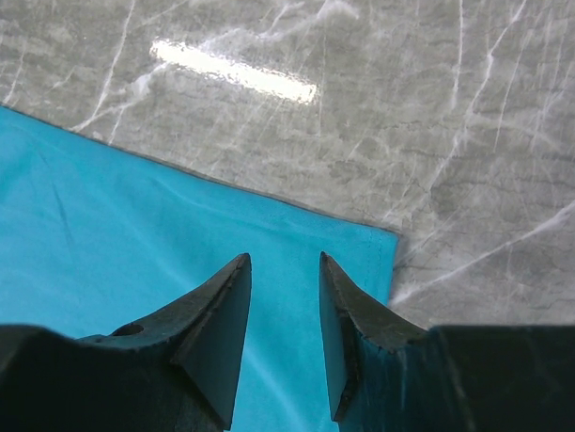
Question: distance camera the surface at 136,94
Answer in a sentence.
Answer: I'd estimate 25.8cm.

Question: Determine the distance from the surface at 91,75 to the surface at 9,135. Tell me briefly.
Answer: roughly 9.7cm

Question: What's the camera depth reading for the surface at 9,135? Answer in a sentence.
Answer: Its depth is about 30.2cm.

